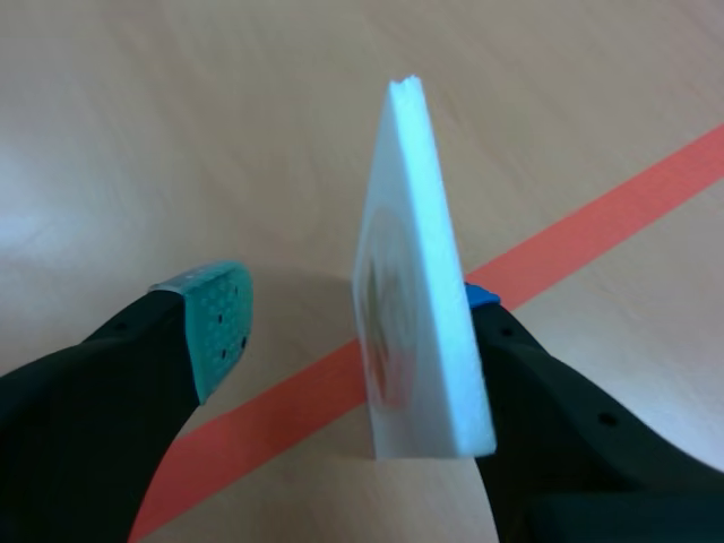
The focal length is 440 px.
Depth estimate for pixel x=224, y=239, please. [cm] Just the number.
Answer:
17.4
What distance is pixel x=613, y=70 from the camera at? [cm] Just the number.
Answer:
21.5
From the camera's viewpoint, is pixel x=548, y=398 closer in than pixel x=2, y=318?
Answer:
Yep
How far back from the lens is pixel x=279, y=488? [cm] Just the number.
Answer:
14.2
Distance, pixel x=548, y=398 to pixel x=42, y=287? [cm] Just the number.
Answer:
17.8
